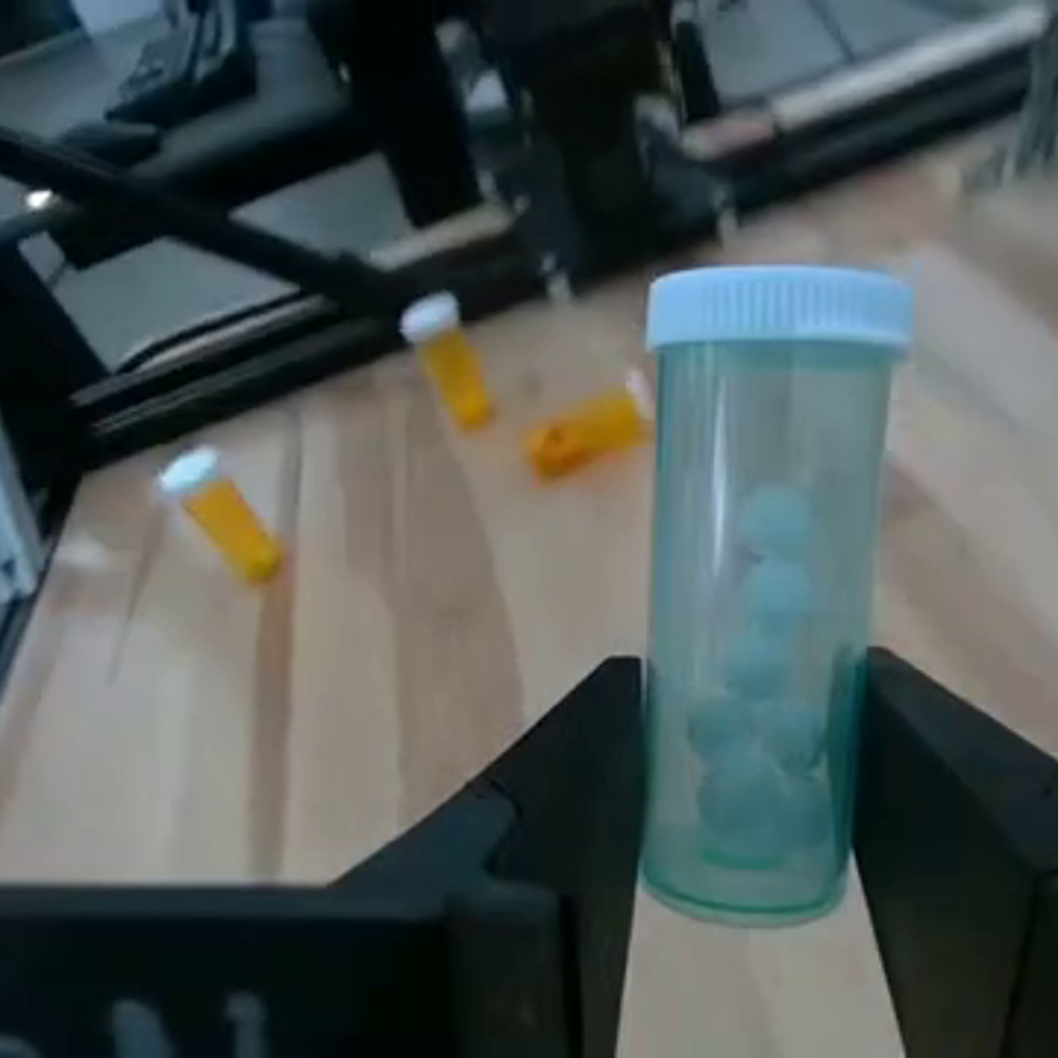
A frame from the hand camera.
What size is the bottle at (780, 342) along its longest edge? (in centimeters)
6.3 cm
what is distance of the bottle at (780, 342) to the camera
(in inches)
3.5 in
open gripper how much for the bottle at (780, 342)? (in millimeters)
22 mm
